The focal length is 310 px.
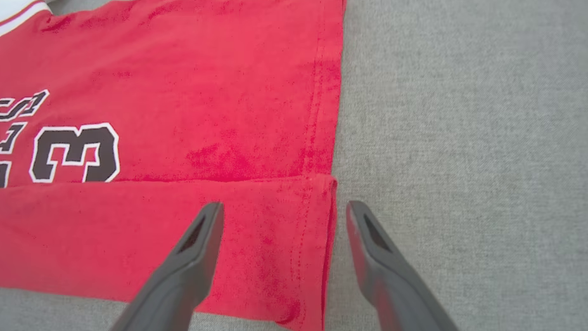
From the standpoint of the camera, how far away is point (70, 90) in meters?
0.228

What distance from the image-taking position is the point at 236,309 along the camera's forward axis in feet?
0.528

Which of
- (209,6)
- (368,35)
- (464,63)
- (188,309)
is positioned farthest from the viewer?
(209,6)

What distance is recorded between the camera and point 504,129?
173mm

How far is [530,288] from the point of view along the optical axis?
5.63 inches

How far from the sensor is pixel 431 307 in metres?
0.068

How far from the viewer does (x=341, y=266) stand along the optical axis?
0.159m

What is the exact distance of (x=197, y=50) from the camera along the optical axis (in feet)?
0.731

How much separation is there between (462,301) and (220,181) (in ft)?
0.469

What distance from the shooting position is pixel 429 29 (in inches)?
8.18

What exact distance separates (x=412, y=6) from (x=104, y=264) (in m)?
0.261

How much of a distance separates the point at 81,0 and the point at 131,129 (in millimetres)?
190

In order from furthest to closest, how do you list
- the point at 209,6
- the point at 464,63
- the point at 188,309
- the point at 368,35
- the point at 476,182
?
the point at 209,6, the point at 368,35, the point at 464,63, the point at 476,182, the point at 188,309

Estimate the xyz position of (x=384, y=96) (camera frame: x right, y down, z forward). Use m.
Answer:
(0.056, -0.043, 0.193)

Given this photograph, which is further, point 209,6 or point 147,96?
point 209,6

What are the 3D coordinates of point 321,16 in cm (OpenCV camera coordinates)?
(2.0, -10.4, 22.0)

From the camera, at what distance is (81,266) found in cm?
18.1

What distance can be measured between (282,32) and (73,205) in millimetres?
176

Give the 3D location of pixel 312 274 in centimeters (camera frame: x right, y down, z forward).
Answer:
(0.9, 5.3, 14.9)

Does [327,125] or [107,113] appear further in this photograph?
[107,113]

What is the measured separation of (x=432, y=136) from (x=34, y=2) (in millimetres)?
345

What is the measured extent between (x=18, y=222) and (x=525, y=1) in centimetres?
36.5

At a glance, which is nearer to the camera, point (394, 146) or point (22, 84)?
point (394, 146)
